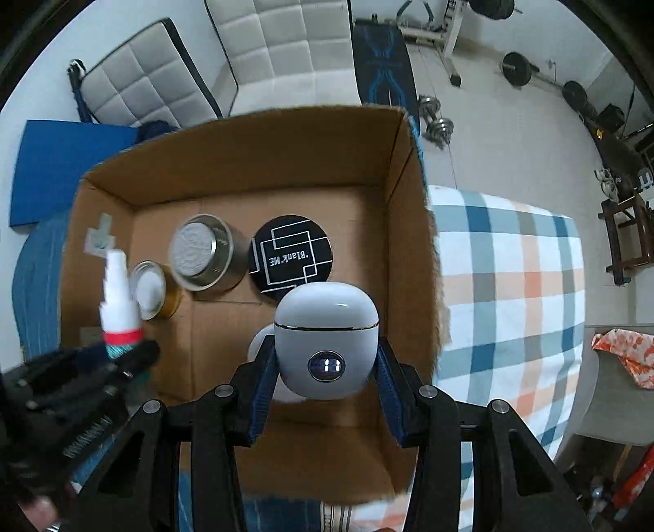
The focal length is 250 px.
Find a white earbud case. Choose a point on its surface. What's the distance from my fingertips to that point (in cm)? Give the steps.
Where the fingertips would meet: at (327, 347), depth ~ 12.9 cm
White earbud case: at (326, 340), depth ~ 9.6 cm
Ahead = object depth - fingertip depth = 9.6 - 12.9 = -3.3 cm
Right of the fingertips ~ -0.1 cm
Down from the fingertips ~ -1.2 cm
Straight-line distance = sqrt(ahead**2 + right**2 + down**2) = sqrt((-3.3)**2 + (-0.1)**2 + (-1.2)**2) = 3.5 cm
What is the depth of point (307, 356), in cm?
9.7
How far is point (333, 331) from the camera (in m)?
0.096
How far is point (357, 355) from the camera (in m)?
0.097
